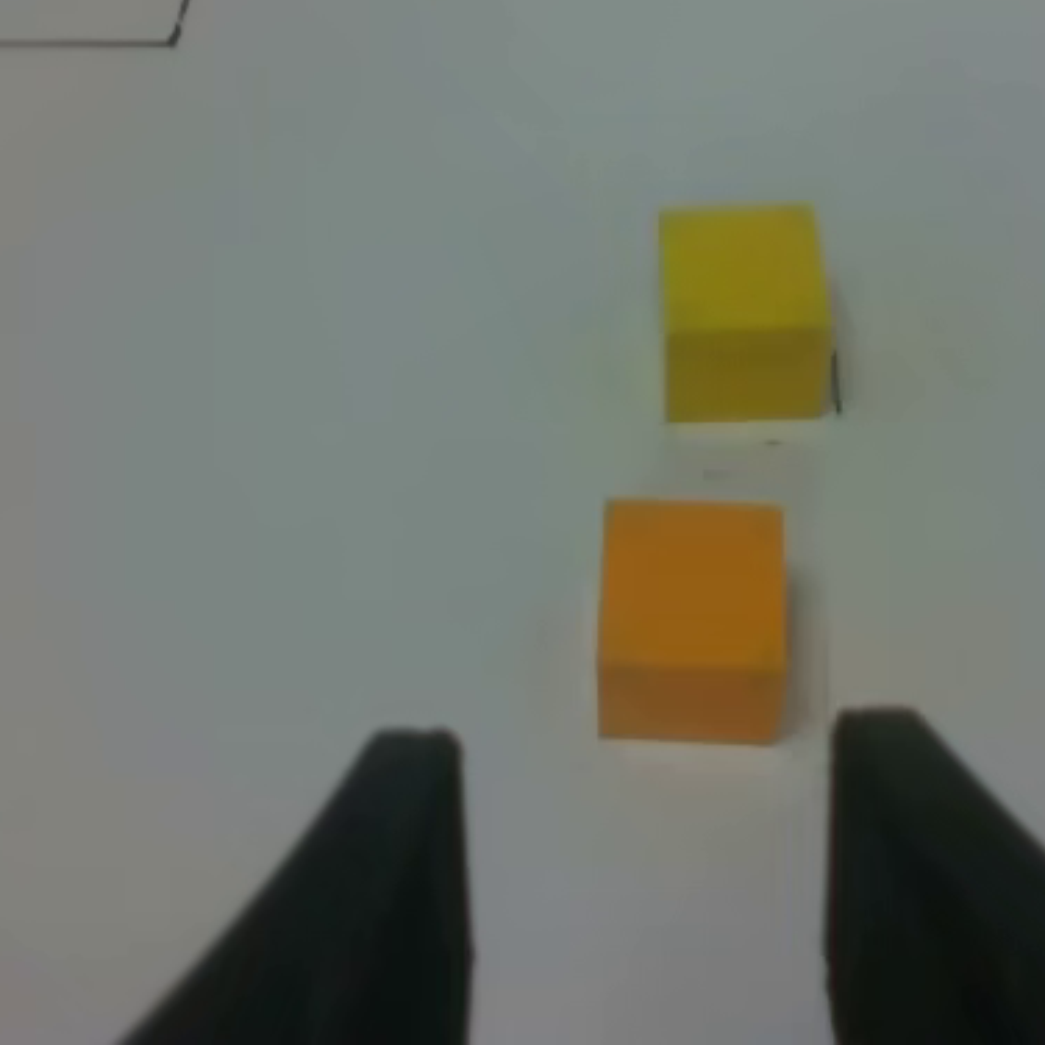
teleop here, will the orange block @ [690, 657] fit between the pads at 9.6 cm open? Answer in JSON.
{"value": true}
What is the Euclidean distance between the yellow cube @ [746, 295] and the orange block @ [690, 657], in cm? A rough figure will do. Answer in JSON.
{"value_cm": 10}
Compared to 2 cm, is the yellow cube @ [746, 295] wider? Answer in JSON.
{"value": true}
whats closer to the camera the yellow cube @ [746, 295] or the orange block @ [690, 657]
Answer in JSON.
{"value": "orange block"}
